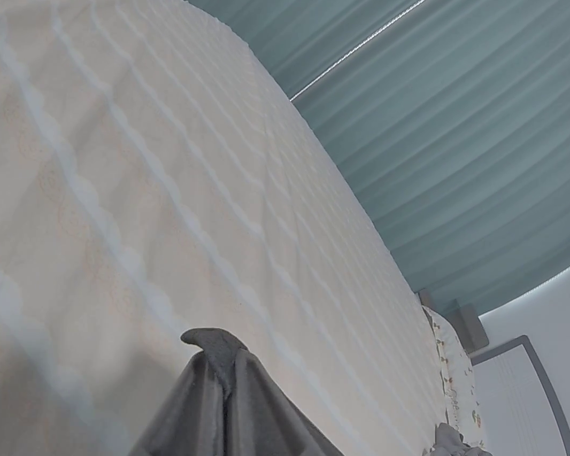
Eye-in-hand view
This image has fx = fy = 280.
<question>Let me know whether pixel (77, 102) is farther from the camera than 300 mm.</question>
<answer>no</answer>
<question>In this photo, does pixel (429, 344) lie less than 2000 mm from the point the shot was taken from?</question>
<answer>yes</answer>
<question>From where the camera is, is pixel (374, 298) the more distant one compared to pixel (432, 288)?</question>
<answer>no</answer>
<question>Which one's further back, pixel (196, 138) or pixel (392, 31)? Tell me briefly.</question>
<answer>The farther one is pixel (392, 31).</answer>
